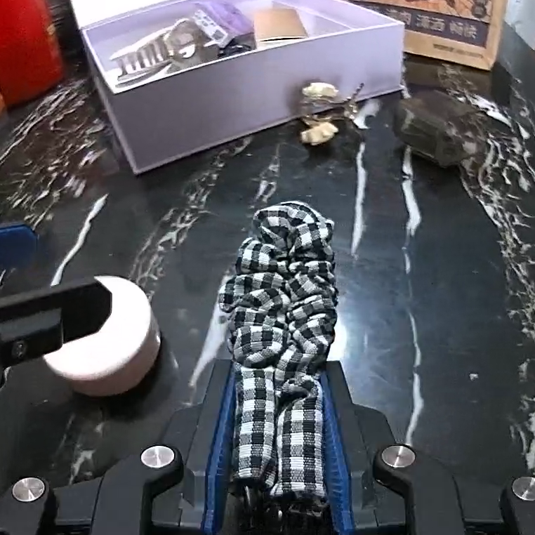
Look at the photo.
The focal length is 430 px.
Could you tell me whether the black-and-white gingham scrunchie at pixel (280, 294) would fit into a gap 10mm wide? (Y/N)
N
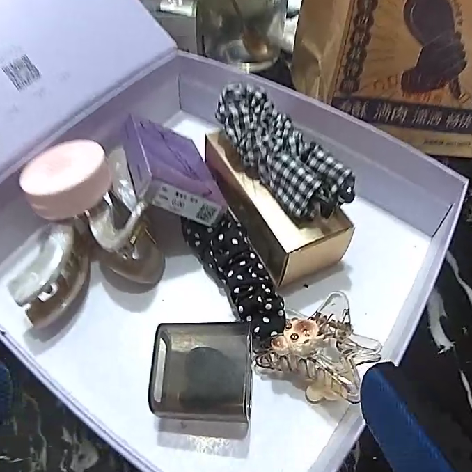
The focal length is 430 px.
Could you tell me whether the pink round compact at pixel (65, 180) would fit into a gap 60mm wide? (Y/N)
Y
